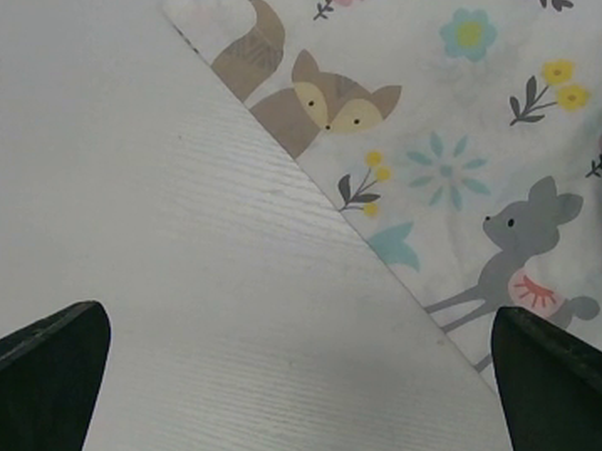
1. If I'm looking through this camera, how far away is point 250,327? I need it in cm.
Approximately 32.8 centimeters.
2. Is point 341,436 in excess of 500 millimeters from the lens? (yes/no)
No.
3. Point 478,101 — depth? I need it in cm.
Approximately 31.7 centimeters.
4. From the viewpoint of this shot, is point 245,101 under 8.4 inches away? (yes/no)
No.
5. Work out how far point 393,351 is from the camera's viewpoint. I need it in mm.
Approximately 319 millimeters.
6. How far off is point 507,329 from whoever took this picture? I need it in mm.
Approximately 136 millimeters.
